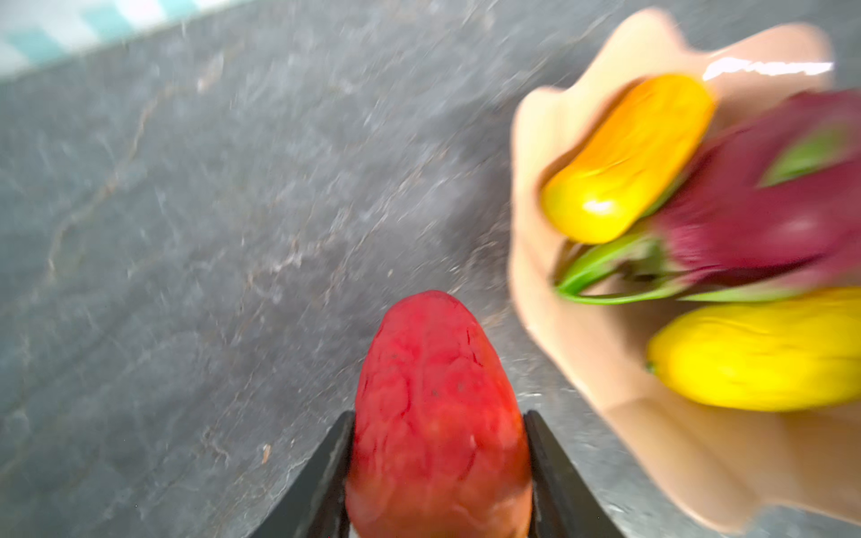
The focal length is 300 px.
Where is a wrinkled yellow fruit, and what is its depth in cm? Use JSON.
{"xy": [635, 154], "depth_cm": 16.2}
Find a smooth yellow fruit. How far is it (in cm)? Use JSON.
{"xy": [751, 355], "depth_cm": 13.5}
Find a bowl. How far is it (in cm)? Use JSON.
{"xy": [728, 462], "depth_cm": 13.7}
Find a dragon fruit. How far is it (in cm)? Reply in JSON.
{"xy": [754, 230], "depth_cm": 14.5}
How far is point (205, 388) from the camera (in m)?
0.182
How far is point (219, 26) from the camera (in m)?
0.261
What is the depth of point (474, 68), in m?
0.254
